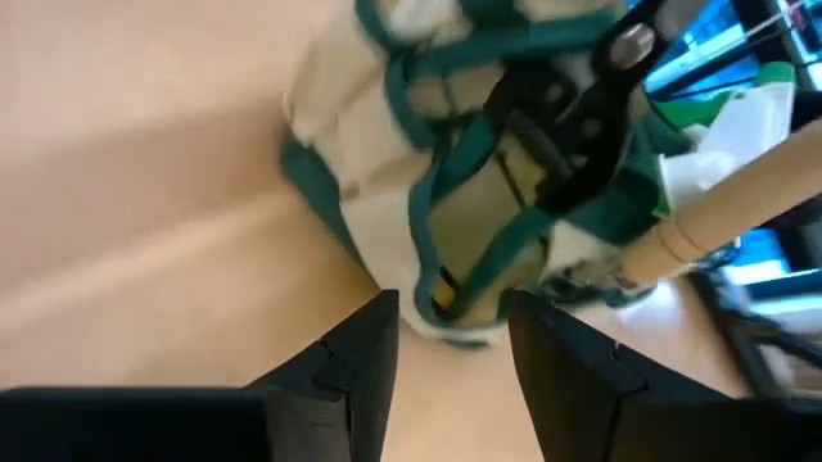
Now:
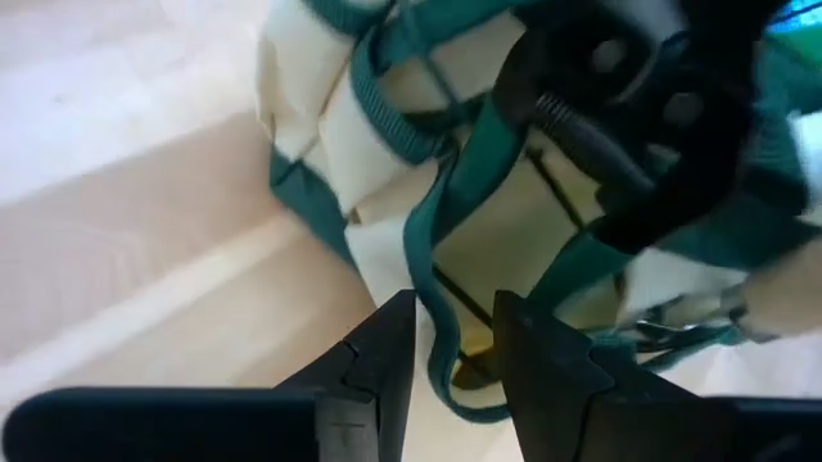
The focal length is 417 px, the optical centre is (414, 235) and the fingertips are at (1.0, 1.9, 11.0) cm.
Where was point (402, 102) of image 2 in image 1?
[420, 107]
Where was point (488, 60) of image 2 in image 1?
[481, 89]
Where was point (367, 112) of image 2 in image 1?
[393, 108]
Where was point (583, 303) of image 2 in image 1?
[517, 261]
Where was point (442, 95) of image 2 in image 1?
[447, 107]
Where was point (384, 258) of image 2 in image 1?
[381, 218]
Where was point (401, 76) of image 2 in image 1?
[422, 90]
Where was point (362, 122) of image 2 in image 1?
[387, 116]
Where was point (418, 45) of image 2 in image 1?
[437, 72]
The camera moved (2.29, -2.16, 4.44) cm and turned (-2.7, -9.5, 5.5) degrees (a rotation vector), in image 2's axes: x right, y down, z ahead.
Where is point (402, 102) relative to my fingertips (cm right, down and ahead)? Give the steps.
Same point in image 1: (420, 107)
Lens distortion: small
With the camera's turn undone = (420, 107) rotated by (2.7, 9.5, -5.5) degrees = (477, 80)
Disparity in x = 477 - 402 = 75 px
Pixels from centre = 477 - 414 = 63 px
Depth = (focal length * move right - pixels from centre * move ahead) / disparity = (417 * 2.29 - 63 * 4.44) / 75 = (954.93 - 279.72) / 75 = 675.21 / 75 = 9.0 cm
Right of the camera = (x - centre x) * depth / focal length = (402 - 414) * 9.0 / 417 = -0.3 cm
Down from the camera = (y - centre y) * depth / focal length = (102 - 235) * 9.0 / 417 = -2.9 cm
Offset = (right, down, depth) - fingertips = (-0.3, -2.9, 9.0) - (1.0, 1.9, 11.0) = (-1.3, -4.8, -2.0) cm
Would closing now pinch that exact spot? no
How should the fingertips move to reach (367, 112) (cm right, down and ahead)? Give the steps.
Same point in image 1: (393, 108)
Lens distortion: small
With the camera's turn undone = (393, 108) rotated by (2.7, 9.5, -5.5) degrees = (449, 85)
Disparity in x = 449 - 367 = 82 px
Pixels from centre = 449 - 414 = 35 px
Depth = (focal length * move right - pixels from centre * move ahead) / disparity = (417 * 2.29 - 35 * 4.44) / 82 = (954.93 - 155.4) / 82 = 799.53 / 82 = 9.8 cm
Right of the camera = (x - centre x) * depth / focal length = (367 - 414) * 9.8 / 417 = -1.1 cm
Down from the camera = (y - centre y) * depth / focal length = (112 - 235) * 9.8 / 417 = -2.9 cm
Offset = (right, down, depth) - fingertips = (-1.1, -2.9, 9.8) - (1.0, 1.9, 11.0) = (-2.1, -4.8, -1.2) cm
Would closing now pinch that exact spot? no
